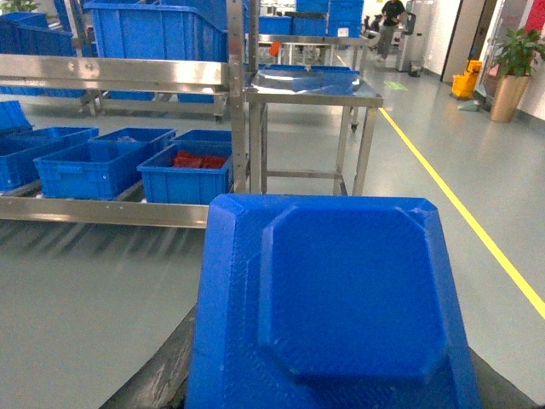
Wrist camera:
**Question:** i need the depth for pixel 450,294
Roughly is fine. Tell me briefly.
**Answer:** Along the camera's viewing axis, pixel 450,294 is 6 centimeters out.

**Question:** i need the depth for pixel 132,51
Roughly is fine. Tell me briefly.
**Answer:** Along the camera's viewing axis, pixel 132,51 is 112 centimeters out.

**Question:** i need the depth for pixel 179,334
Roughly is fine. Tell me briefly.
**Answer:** Along the camera's viewing axis, pixel 179,334 is 7 centimeters out.

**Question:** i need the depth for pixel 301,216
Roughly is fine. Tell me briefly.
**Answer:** Along the camera's viewing axis, pixel 301,216 is 6 centimeters out.

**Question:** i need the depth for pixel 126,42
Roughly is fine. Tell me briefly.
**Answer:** Along the camera's viewing axis, pixel 126,42 is 111 centimeters out.

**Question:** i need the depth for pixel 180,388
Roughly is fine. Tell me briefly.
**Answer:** Along the camera's viewing axis, pixel 180,388 is 6 centimeters out.

